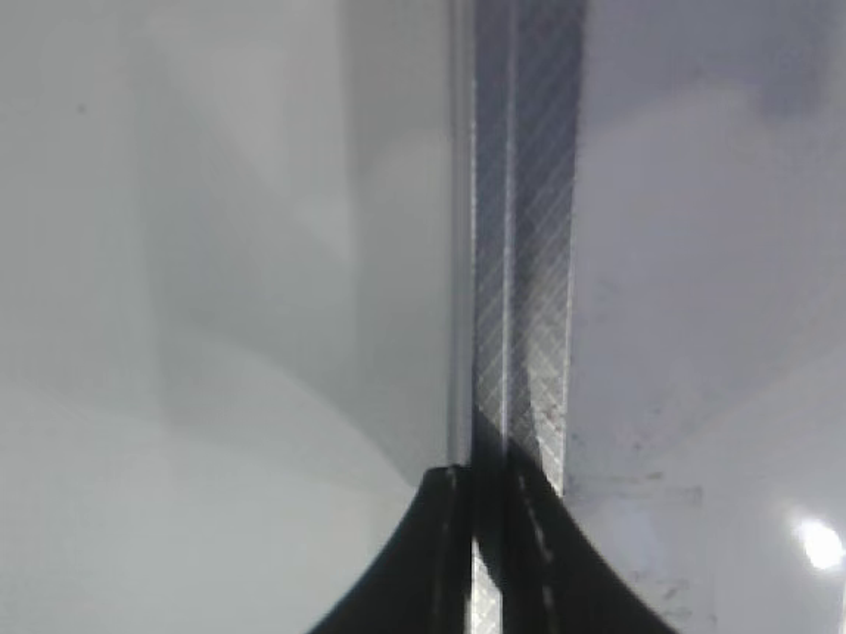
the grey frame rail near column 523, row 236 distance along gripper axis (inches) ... 0.7
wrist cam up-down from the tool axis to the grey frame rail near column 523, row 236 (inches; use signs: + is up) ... 1.7
